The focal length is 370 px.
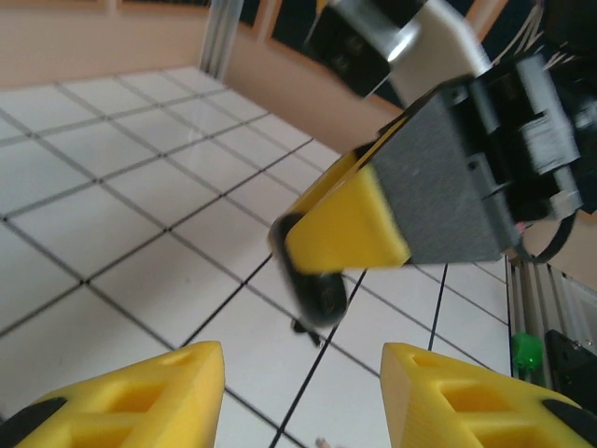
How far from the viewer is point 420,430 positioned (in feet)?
0.204

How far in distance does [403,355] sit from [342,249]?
4.8 cm

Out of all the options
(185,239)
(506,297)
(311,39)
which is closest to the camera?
(311,39)

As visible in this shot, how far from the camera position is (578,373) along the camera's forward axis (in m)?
0.427

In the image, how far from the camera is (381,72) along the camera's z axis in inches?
6.50

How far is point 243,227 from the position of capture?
0.436 meters

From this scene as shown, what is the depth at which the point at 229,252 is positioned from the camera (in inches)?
15.62

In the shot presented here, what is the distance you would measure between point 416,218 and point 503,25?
0.612m

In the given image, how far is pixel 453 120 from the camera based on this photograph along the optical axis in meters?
0.124

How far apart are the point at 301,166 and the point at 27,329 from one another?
0.429 metres

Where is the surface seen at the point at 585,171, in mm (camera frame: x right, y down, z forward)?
(132, -25, 167)

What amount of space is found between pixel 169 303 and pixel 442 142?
10.87 inches

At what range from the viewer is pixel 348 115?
0.720 meters

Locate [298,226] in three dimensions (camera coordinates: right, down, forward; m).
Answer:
(0.000, 0.000, 0.128)

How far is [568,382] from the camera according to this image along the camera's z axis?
42.3 cm

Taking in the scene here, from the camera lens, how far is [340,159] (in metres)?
0.190

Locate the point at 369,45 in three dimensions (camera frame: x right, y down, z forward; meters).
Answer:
(0.031, -0.078, 0.158)

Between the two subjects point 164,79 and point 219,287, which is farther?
point 164,79

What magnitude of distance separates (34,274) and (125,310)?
7.8 cm

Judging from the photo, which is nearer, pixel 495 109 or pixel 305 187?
pixel 495 109

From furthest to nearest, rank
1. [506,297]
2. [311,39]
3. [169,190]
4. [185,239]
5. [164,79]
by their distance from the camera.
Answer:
[164,79]
[506,297]
[169,190]
[185,239]
[311,39]

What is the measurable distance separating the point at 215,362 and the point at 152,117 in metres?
0.540

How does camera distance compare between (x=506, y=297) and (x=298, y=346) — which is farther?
(x=506, y=297)
